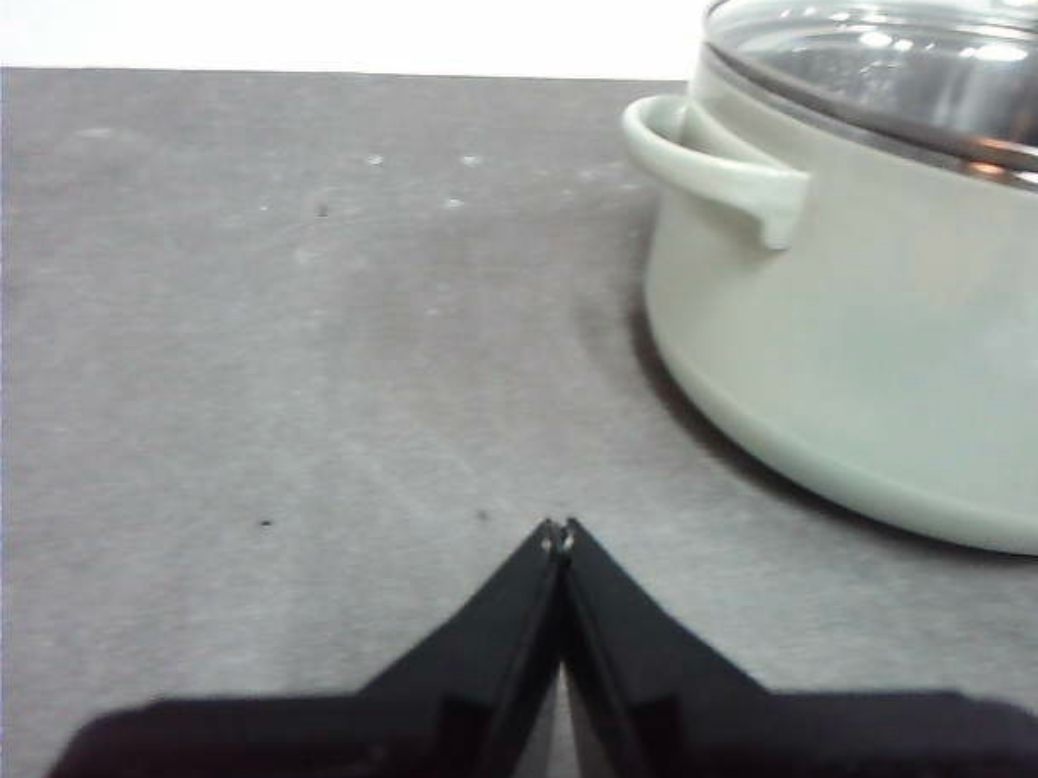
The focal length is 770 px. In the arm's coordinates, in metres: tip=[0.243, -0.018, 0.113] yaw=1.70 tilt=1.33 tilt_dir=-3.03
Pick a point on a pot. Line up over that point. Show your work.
Pot: at (888, 336)
Going straight down, the gripper lands: below the image
Offset right in the image ≈ 0.095 m
Offset up in the image ≈ 0.108 m
Image right, in the arm's axes = (cos(yaw), sin(yaw)) = (cos(1.70), sin(1.70)) = (-0.129, 0.992)
Image up, in the arm's axes = (-sin(yaw), cos(yaw)) = (-0.992, -0.129)
Move = offset right × image right + offset up × image up = 0.095 × (-0.129, 0.992) + 0.108 × (-0.992, -0.129) = (-0.119, 0.080) m
Target = tip + move = (0.243, -0.018) + (-0.119, 0.080) = (0.124, 0.062) m
Distance to move = √((-0.119)² + 0.080²) = 0.143 m
Lined up already (within 0.02 m)? 0.143 ≥ 0.02, so no
